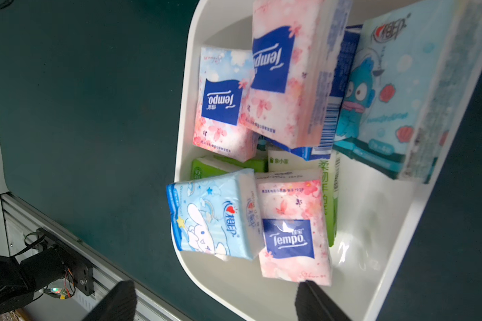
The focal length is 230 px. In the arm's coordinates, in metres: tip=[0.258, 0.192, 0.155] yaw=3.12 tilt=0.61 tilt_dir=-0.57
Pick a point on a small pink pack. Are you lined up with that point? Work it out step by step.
Small pink pack: pixel (301, 14)
Where the gripper would land if lowered vertically: (276, 226)
Offset right in the picture ≈ 0.016 m
Offset up in the picture ≈ 0.116 m
Picture right, in the arm's axes = (cos(yaw), sin(yaw)) = (cos(3.12), sin(3.12)) = (-1.000, 0.022)
Picture up, in the arm's axes = (-sin(yaw), cos(yaw)) = (-0.022, -1.000)
Move = offset right × picture right + offset up × picture up = 0.016 × (-1.000, 0.022) + 0.116 × (-0.022, -1.000) = (-0.019, -0.116) m
New position = tip + move = (0.258, 0.192) + (-0.019, -0.116) = (0.239, 0.076) m
Length of the move = √((-0.019)² + (-0.116)²) = 0.118 m
Lined up (within 0.02 m)? 0.118 ≥ 0.02, so no
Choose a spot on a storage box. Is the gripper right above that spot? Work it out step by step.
Storage box: pixel (383, 203)
Where the gripper would land if lowered vertically: (276, 226)
Offset right in the picture ≈ 0.065 m
Offset up in the picture ≈ 0.017 m
Picture right, in the arm's axes = (cos(yaw), sin(yaw)) = (cos(3.12), sin(3.12)) = (-1.000, 0.022)
Picture up, in the arm's axes = (-sin(yaw), cos(yaw)) = (-0.022, -1.000)
Move = offset right × picture right + offset up × picture up = 0.065 × (-1.000, 0.022) + 0.017 × (-0.022, -1.000) = (-0.065, -0.016) m
New position = tip + move = (0.258, 0.192) + (-0.065, -0.016) = (0.193, 0.176) m
Length of the move = √((-0.065)² + (-0.016)²) = 0.067 m
Lined up (within 0.02 m)? 0.067 ≥ 0.02, so no
